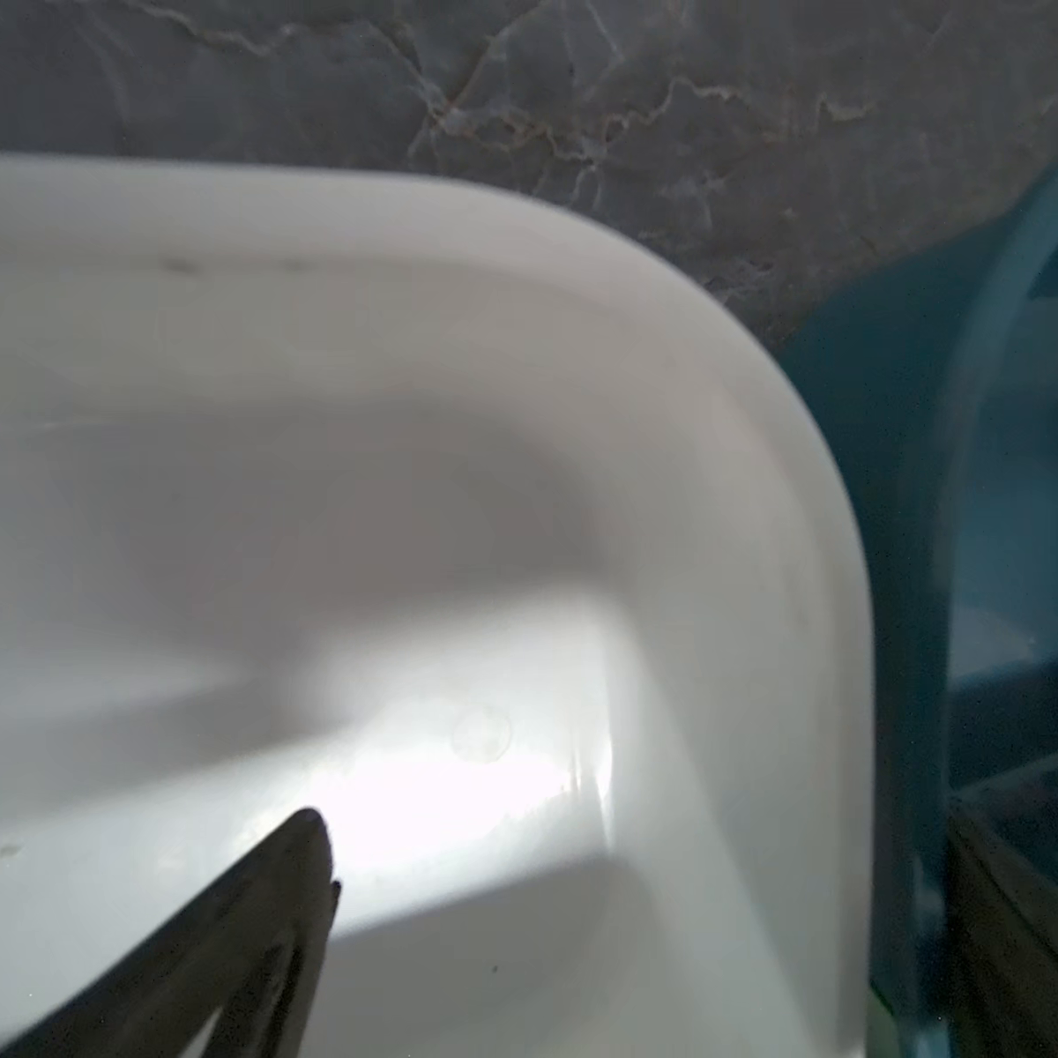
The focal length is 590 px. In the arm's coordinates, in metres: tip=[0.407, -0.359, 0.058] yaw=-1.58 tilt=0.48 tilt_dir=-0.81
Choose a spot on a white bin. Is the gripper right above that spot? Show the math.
White bin: at (678, 302)
Where the gripper would land: (560, 739)
Gap right in the image ≈ -0.004 m
Gap up in the image ≈ 0.074 m
Image right, in the arm's axes = (cos(yaw), sin(yaw)) = (cos(-1.58), sin(-1.58)) = (-0.009, -1.000)
Image up, in the arm's axes = (-sin(yaw), cos(yaw)) = (1.000, -0.009)
Move = gap right × image right + gap up × image up = -0.004 × (-0.009, -1.000) + 0.074 × (1.000, -0.009) = (0.074, 0.003) m
Target = tip + move = (0.407, -0.359) + (0.074, 0.003) = (0.481, -0.356) m
Length of the move = √(0.074² + 0.003²) = 0.074 m
Lined up (within 0.02 m)? 0.074 ≥ 0.02, so no
